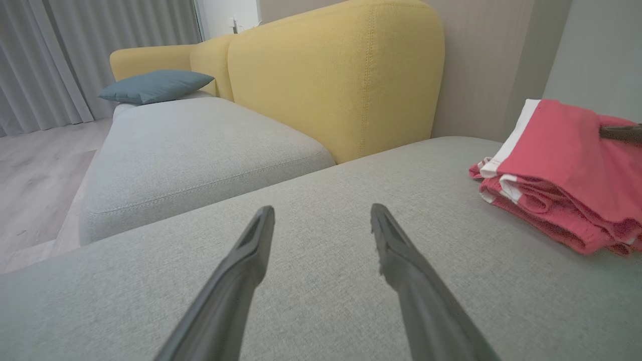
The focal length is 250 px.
Please compare the point at (99, 17) and the point at (365, 150) and say which is nearer to the camera.
point at (365, 150)
What's the depth of the point at (392, 86) in this frame? Use centimeters.
57.7
Is it the case that the point at (94, 130) lies farther from the camera than the point at (528, 78)?
yes
Going by depth from the camera, is the point at (489, 228) the nearer one relative to the point at (397, 76)?
yes
Say how far the point at (365, 150) is from the point at (489, 228). Use centimeters.
41.0
Any idea how far the point at (99, 17) is from the point at (528, 78)? Use centimeters.
371.3
